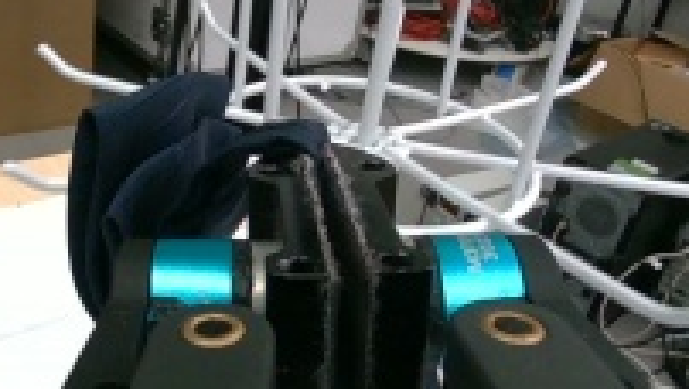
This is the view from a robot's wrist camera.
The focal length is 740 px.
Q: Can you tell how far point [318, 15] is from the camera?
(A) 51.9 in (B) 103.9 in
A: B
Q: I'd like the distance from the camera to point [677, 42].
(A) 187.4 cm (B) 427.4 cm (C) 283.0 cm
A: C
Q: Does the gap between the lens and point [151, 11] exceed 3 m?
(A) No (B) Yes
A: A
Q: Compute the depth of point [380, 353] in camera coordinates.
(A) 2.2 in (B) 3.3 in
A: B
